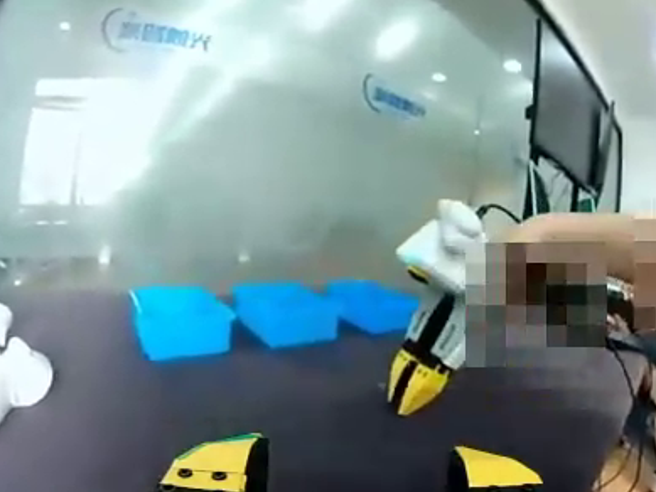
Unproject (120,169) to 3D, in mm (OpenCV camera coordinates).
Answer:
(-397, -158, 592)

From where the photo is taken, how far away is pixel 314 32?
0.77 m

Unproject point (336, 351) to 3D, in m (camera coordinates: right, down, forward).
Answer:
(0.011, 0.146, 0.482)

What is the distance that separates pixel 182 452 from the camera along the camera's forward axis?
224 mm

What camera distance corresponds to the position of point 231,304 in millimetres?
678

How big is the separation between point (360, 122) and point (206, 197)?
43.1cm

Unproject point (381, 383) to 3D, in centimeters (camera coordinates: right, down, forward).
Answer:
(6.1, 15.9, 38.9)

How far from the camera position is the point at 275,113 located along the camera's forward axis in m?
0.75

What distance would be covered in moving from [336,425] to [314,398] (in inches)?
2.12

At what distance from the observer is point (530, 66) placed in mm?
1335

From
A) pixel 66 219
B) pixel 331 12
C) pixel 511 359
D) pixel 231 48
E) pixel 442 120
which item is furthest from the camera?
pixel 442 120

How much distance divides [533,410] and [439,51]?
3.536 ft

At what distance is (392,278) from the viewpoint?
1.02 metres

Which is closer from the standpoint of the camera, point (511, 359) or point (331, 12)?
point (511, 359)

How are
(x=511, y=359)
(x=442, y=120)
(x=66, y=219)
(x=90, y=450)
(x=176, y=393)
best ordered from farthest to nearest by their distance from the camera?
(x=442, y=120) → (x=66, y=219) → (x=511, y=359) → (x=176, y=393) → (x=90, y=450)

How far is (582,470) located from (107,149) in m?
0.83

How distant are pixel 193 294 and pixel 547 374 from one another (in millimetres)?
557

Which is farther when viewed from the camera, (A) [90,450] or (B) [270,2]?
(B) [270,2]

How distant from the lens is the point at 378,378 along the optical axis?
0.40 metres

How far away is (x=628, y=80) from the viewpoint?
1705 millimetres

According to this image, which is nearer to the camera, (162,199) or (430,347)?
(430,347)

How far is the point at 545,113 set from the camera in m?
0.71

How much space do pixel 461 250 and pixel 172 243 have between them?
22.53 inches
